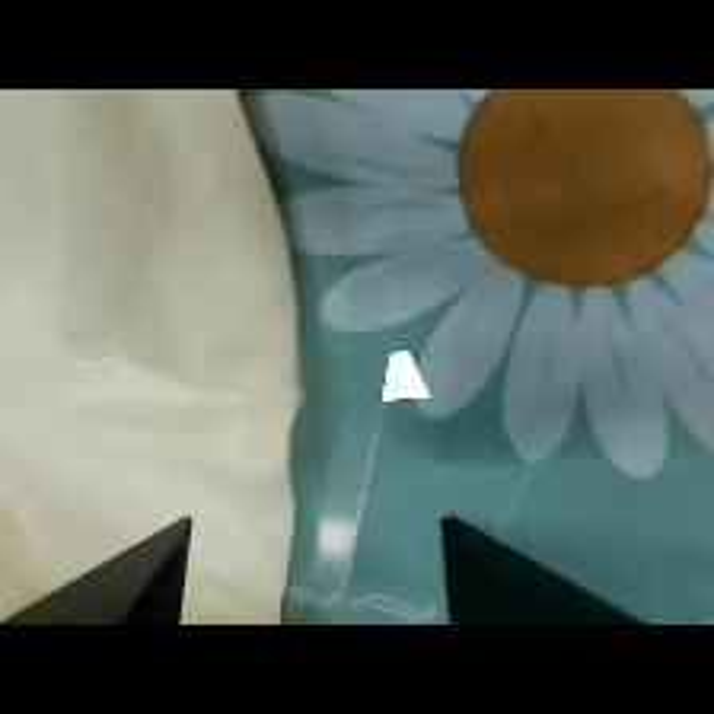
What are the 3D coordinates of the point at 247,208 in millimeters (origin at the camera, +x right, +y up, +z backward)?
(-13, 39, -153)

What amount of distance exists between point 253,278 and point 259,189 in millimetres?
22

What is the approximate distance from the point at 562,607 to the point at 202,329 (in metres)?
0.102

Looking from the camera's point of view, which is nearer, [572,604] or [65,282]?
[572,604]

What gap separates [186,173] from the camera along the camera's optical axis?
0.153m

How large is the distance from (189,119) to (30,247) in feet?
0.234

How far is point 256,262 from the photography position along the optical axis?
0.529ft

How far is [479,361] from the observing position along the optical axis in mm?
152

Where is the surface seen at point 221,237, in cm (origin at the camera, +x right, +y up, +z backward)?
(-1.9, 3.5, -16.1)

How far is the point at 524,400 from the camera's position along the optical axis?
6.08 inches

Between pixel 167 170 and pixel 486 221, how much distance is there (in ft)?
0.222

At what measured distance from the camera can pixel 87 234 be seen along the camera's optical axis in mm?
178

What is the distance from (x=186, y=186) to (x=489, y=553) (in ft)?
0.347

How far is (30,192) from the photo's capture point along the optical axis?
180 mm

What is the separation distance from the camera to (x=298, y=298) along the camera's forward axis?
0.537 ft

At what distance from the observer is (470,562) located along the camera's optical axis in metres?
0.170

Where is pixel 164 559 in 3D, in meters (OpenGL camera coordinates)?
(-0.033, -0.037, -0.166)

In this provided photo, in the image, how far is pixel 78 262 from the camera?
0.186 metres
